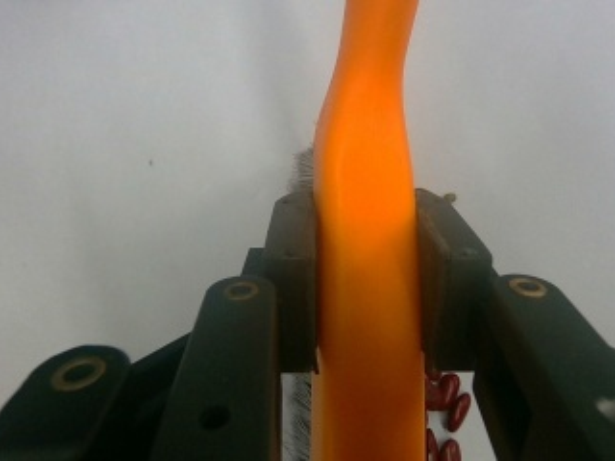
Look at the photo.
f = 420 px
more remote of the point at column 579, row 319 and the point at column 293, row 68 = The point at column 293, row 68.
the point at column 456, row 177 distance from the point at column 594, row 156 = 6.1 cm.
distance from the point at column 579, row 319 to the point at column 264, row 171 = 13.2 cm.
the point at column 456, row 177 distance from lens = 17.0 cm.
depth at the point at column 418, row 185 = 17.0 cm.
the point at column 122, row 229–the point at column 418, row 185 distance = 12.1 cm.
